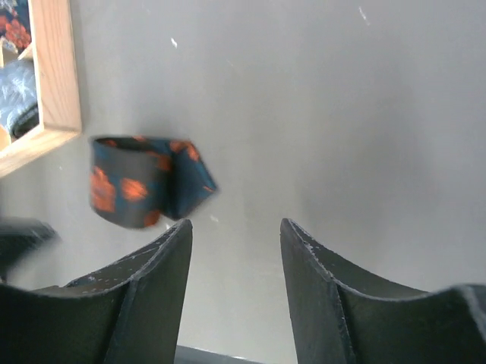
### In this wrist-cam shot, is the pale wooden compartment tray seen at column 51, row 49 on the left or the right side of the fingers?
left

### Compute the depth of the pale wooden compartment tray in camera coordinates. In cm, please. Digits only.
38.0

